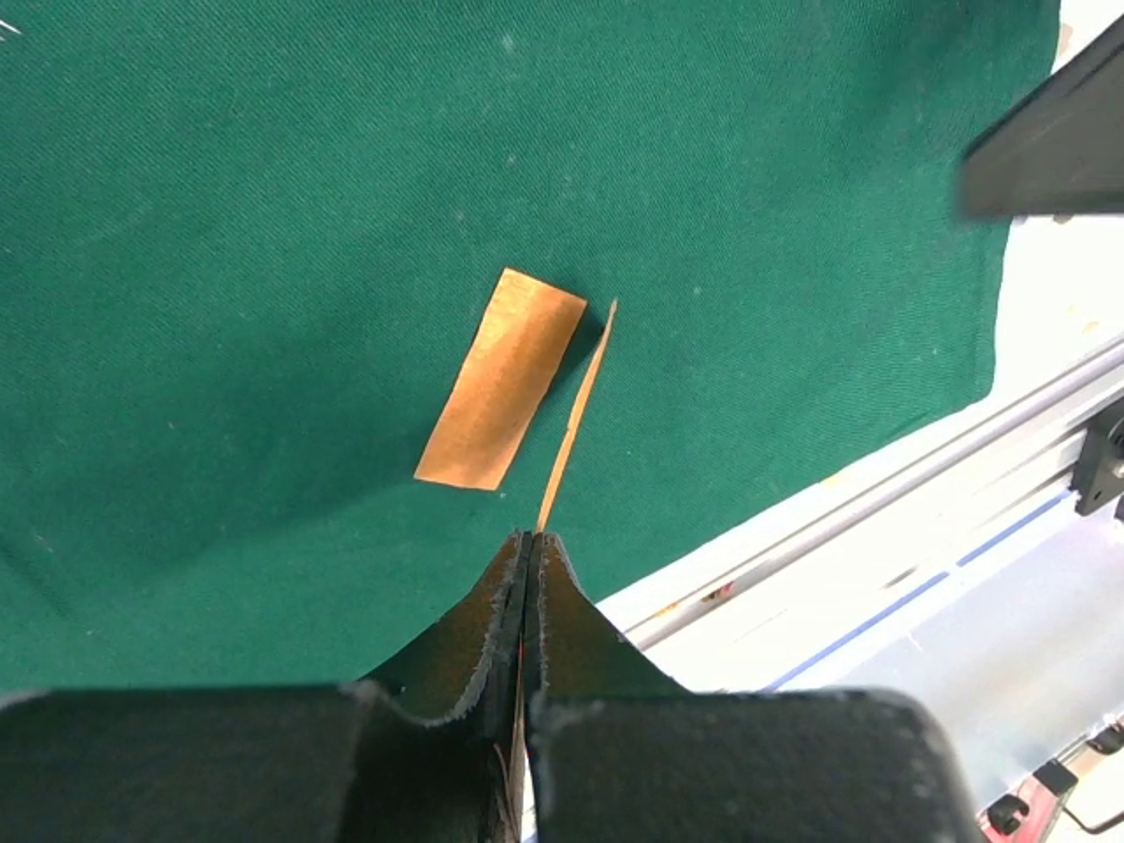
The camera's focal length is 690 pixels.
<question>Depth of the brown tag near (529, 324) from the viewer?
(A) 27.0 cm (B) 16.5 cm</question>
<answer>B</answer>
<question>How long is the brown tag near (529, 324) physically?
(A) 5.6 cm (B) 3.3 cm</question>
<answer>A</answer>
